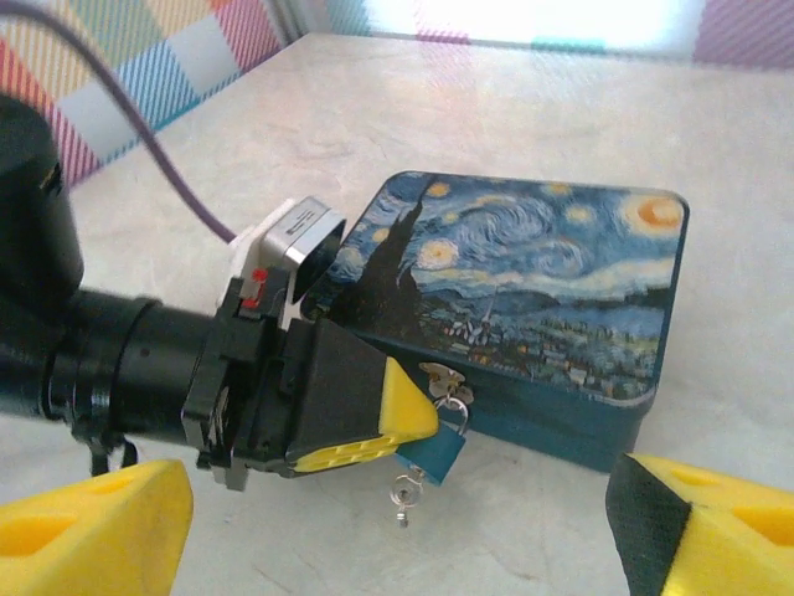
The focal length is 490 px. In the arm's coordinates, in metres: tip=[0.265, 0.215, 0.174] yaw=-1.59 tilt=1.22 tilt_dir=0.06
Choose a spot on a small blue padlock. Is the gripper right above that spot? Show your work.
Small blue padlock: pixel (449, 445)
Going straight down, the gripper lands: below the image
Error right in the image ~ -0.001 m
Error up in the image ~ 0.063 m
Image right, in the arm's axes = (cos(yaw), sin(yaw)) = (cos(-1.59), sin(-1.59)) = (-0.019, -1.000)
Image up, in the arm's axes = (-sin(yaw), cos(yaw)) = (1.000, -0.019)
Move = error right * image right + error up * image up = -0.001 * (-0.019, -1.000) + 0.063 * (1.000, -0.019) = (0.063, 0.000) m
Goal = tip + move = (0.265, 0.215) + (0.063, 0.000) = (0.328, 0.215) m
Length of the move = sqrt(0.063**2 + 0.000**2) = 0.063 m
Lined up (within 0.02 m)? 0.063 >= 0.02, so no
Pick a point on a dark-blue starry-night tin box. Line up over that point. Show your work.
Dark-blue starry-night tin box: pixel (545, 284)
Going straight down, the gripper lands: below the image
Error right in the image ~ 0.053 m
Error up in the image ~ 0.125 m
Image right, in the arm's axes = (cos(yaw), sin(yaw)) = (cos(-1.59), sin(-1.59)) = (-0.019, -1.000)
Image up, in the arm's axes = (-sin(yaw), cos(yaw)) = (1.000, -0.019)
Move = error right * image right + error up * image up = 0.053 * (-0.019, -1.000) + 0.125 * (1.000, -0.019) = (0.124, -0.055) m
Goal = tip + move = (0.265, 0.215) + (0.124, -0.055) = (0.389, 0.160) m
Length of the move = sqrt(0.124**2 + (-0.055)**2) = 0.136 m
Already lined up (within 0.02 m)? 0.136 >= 0.02, so no
